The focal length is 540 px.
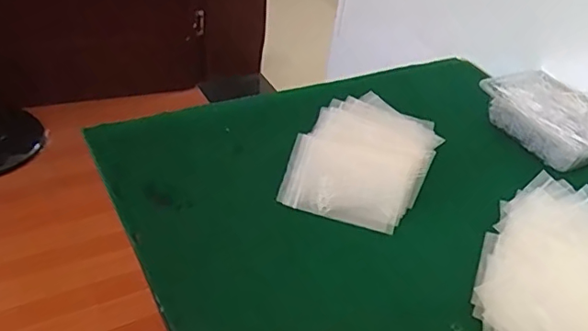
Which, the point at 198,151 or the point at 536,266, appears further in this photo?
the point at 198,151

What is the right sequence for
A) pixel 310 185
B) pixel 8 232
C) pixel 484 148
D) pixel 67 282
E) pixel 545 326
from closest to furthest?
pixel 545 326
pixel 310 185
pixel 484 148
pixel 67 282
pixel 8 232

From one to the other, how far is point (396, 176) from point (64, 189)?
127.3cm

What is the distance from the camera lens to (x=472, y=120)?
760mm

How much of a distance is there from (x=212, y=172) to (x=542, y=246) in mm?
350

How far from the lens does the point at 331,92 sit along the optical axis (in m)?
0.711

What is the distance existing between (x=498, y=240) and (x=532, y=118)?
0.225m

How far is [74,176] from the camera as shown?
1.621 meters

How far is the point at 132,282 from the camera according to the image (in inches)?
54.47

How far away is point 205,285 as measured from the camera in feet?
1.718

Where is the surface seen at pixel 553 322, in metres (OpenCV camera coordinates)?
(0.233, 0.140, 0.478)

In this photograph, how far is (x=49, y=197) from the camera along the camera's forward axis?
157.0 cm

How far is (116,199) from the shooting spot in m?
0.539

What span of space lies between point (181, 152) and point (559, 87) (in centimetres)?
51.3

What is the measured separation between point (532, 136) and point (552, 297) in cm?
26.5

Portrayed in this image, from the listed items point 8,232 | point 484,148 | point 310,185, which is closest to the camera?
point 310,185

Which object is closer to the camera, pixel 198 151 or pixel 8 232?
pixel 198 151

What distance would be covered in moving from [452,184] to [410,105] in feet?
0.534

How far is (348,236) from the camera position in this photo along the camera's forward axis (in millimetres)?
563

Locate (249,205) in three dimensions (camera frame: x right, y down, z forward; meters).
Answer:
(-0.047, 0.043, 0.578)

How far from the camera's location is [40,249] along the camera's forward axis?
1.391 m

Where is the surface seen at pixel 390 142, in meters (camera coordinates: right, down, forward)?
(0.111, -0.027, 0.617)
